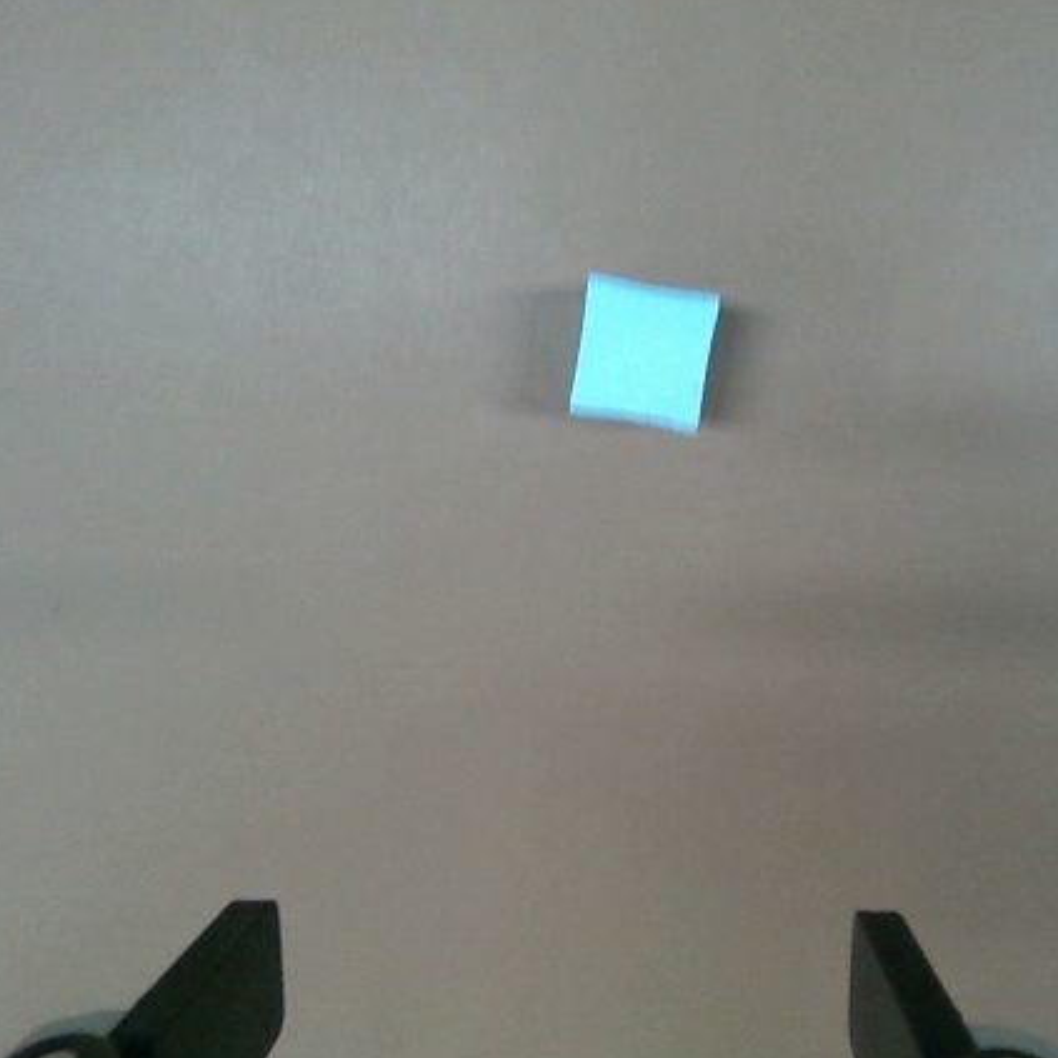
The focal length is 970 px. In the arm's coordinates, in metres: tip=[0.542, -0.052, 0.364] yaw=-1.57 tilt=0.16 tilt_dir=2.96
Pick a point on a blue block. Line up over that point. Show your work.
Blue block: at (646, 356)
Where the gripper would land: (627, 552)
Error right in the picture ≈ 0.012 m
Error up in the picture ≈ 0.101 m
Picture right, in the arm's axes = (cos(yaw), sin(yaw)) = (cos(-1.57), sin(-1.57)) = (0.001, -1.000)
Picture up, in the arm's axes = (-sin(yaw), cos(yaw)) = (1.000, 0.001)
Move = error right × picture right + error up × picture up = 0.012 × (0.001, -1.000) + 0.101 × (1.000, 0.001) = (0.101, -0.012) m
Goal = tip + move = (0.542, -0.052) + (0.101, -0.012) = (0.643, -0.064) m
Distance to move = √(0.101² + (-0.012)²) = 0.102 m
Lined up before the move (within 0.02 m)? 0.102 ≥ 0.02, so no
